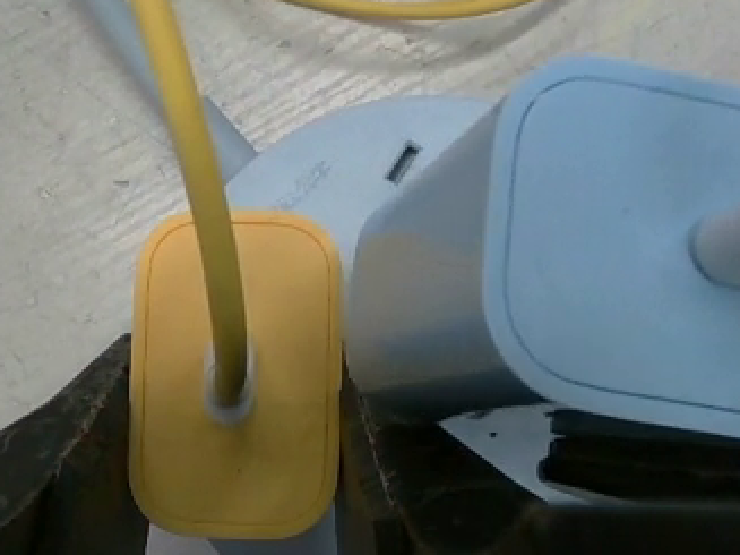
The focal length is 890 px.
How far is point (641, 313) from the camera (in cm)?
6.3
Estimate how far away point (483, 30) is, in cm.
19.1
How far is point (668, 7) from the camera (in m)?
0.194
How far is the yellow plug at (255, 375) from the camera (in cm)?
11.6
